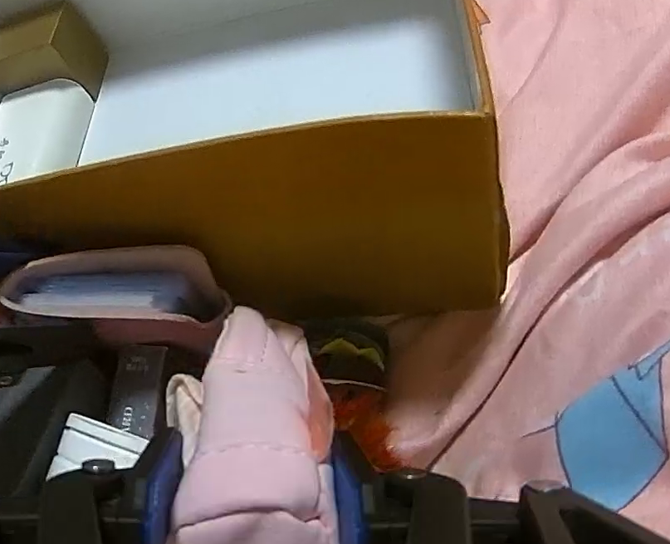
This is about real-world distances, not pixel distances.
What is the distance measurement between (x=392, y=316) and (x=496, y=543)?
17.3 cm

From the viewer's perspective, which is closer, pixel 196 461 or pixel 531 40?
pixel 196 461

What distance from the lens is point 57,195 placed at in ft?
0.617

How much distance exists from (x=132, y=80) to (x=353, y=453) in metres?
0.321

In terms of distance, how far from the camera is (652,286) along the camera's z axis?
16.7cm

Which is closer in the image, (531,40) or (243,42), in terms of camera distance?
(531,40)

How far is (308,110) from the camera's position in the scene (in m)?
0.321

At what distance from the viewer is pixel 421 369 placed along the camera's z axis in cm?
24.0

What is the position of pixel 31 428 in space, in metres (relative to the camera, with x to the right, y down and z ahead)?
(-0.093, 0.049, 0.173)

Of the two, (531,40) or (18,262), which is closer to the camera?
(18,262)

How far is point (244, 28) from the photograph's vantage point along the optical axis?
365 millimetres

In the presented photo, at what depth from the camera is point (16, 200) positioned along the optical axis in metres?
0.190

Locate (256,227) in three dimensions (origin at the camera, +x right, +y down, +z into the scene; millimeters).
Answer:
(-25, -15, 202)

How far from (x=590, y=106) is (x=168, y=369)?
0.679 feet

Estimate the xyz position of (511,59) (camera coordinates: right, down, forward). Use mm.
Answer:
(91, -106, 293)

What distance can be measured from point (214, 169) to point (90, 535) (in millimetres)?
123

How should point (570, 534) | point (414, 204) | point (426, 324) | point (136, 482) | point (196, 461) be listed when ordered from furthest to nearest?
point (426, 324) > point (414, 204) > point (196, 461) > point (136, 482) > point (570, 534)

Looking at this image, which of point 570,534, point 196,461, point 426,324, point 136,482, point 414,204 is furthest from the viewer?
point 426,324

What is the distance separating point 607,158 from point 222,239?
159 millimetres

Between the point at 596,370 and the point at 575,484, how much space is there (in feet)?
0.117

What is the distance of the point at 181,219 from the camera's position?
199 millimetres

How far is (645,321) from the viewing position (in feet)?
0.527

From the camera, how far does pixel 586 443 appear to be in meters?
0.151
